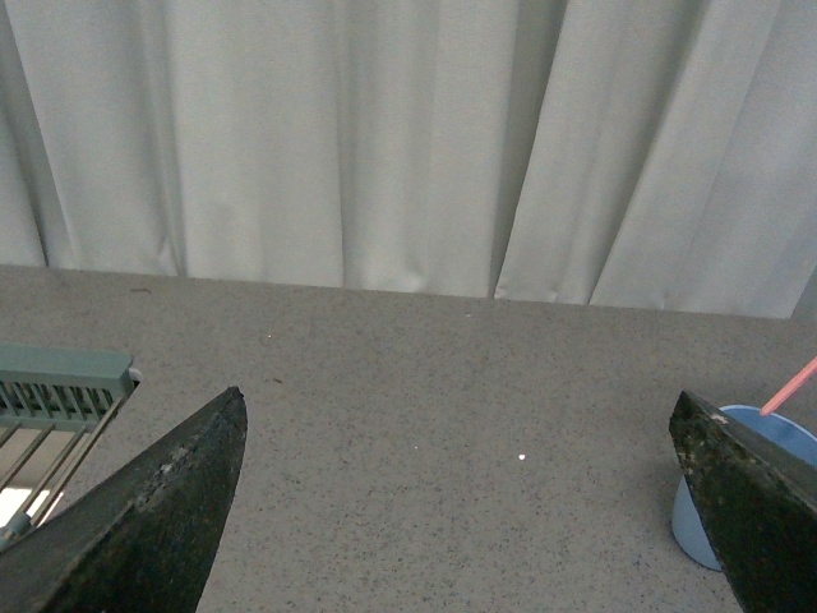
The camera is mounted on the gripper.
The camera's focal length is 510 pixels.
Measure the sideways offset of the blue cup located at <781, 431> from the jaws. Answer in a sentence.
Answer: Laterally, the blue cup located at <781, 431> lies away from the gripper tips by 25.7 centimeters to the right.
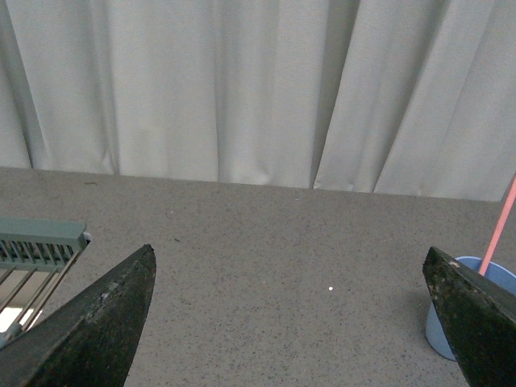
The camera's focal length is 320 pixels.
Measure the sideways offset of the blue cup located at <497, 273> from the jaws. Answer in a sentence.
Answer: Laterally, the blue cup located at <497, 273> lies away from the gripper tips by 25.9 centimeters to the right.
